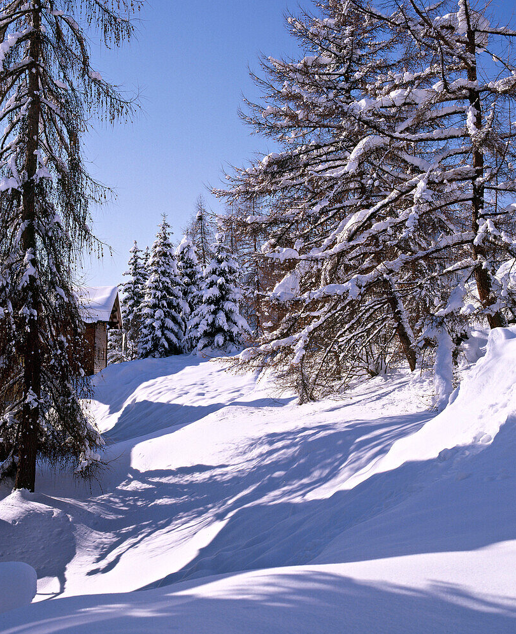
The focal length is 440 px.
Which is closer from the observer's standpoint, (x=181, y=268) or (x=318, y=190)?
(x=318, y=190)

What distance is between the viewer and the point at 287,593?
216 cm

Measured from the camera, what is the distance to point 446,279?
900 cm

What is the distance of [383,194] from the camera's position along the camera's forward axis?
30.2 feet

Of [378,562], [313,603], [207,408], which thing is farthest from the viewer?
[207,408]

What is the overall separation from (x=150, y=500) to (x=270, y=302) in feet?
15.5

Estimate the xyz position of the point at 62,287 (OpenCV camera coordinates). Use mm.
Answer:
(-3558, -536, 7952)

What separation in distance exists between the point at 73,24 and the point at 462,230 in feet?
29.3

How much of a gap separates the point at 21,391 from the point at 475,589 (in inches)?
302

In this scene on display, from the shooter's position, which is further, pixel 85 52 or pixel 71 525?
pixel 85 52

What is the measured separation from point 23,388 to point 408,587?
7.34 metres

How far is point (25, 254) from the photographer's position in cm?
766

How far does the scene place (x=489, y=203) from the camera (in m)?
7.56

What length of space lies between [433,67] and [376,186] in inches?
94.3

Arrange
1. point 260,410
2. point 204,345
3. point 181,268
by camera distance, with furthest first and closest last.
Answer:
point 181,268 → point 204,345 → point 260,410

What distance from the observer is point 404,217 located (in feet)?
24.6

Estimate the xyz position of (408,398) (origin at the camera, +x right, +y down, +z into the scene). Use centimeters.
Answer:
(278, 151, 815)

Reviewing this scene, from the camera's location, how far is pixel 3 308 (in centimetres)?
734

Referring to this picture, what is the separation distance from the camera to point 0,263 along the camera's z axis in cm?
754

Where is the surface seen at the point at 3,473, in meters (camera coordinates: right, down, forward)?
(-4.66, 2.88, 7.94)

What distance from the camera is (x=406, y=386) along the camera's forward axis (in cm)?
888

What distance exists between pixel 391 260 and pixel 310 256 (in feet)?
5.09

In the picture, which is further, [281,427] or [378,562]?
[281,427]
